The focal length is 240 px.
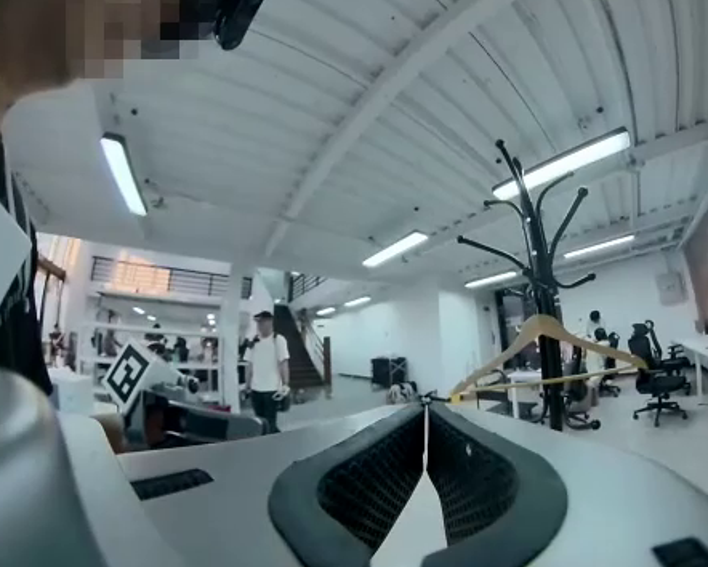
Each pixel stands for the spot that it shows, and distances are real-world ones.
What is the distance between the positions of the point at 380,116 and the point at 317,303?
13.900 feet

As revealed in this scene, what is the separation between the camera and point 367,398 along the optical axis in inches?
193.03

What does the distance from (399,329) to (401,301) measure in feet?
1.91

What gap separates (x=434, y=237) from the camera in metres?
3.49

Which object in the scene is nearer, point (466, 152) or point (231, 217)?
point (466, 152)

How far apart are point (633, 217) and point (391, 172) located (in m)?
3.65

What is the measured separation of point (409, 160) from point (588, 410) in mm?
3998

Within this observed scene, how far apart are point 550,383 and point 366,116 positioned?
5.775ft

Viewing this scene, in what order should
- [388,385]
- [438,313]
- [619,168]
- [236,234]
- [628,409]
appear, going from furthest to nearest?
[388,385]
[438,313]
[236,234]
[628,409]
[619,168]

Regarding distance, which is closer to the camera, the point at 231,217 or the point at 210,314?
the point at 231,217

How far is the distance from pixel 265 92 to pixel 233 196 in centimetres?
153.8

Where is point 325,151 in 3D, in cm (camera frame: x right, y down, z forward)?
(-27.5, -110.2, 194.4)

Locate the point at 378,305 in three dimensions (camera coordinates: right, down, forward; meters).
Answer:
(0.543, 0.484, 5.377)

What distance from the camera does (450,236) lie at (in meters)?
3.24

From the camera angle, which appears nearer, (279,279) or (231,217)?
(231,217)

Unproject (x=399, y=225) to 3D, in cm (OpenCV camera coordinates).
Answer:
(62.4, -83.5, 333.0)

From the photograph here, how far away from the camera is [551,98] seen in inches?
44.29

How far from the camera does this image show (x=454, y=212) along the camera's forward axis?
2.89 m

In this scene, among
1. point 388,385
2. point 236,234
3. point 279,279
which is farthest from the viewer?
point 279,279

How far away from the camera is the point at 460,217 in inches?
117.74

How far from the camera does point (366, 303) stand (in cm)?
562.7

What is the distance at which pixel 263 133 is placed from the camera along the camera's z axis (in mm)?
1919

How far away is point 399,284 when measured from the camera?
4.97 m
